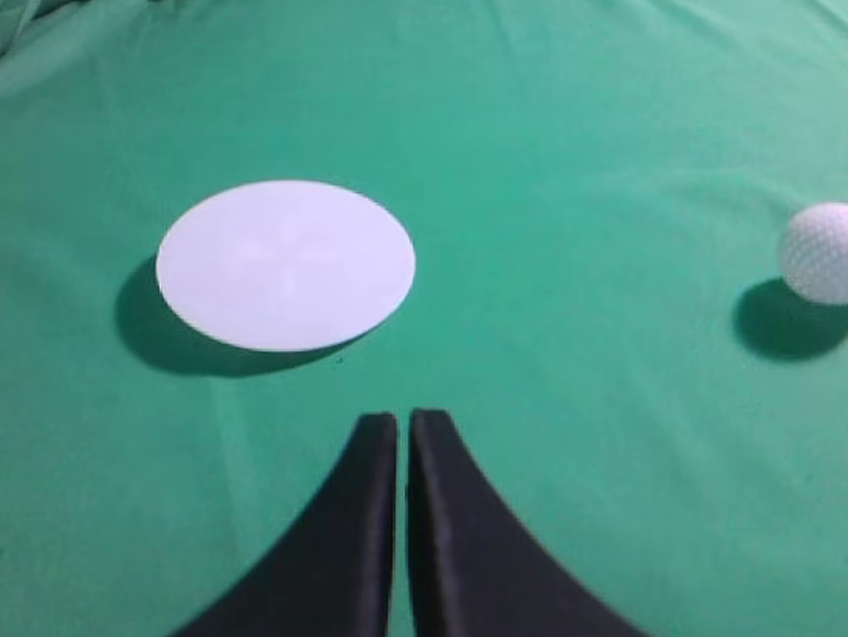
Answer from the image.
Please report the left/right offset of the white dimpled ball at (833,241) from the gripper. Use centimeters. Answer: right by 16.4 centimeters
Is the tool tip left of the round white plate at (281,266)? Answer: no
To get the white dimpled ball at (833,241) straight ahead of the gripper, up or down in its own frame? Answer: down
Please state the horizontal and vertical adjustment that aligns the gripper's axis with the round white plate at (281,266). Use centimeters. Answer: left by 5.6 centimeters, down by 5.1 centimeters
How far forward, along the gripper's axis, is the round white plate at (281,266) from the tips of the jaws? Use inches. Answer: 8.9 inches
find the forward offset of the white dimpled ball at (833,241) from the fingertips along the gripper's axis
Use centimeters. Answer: 17.5 centimeters
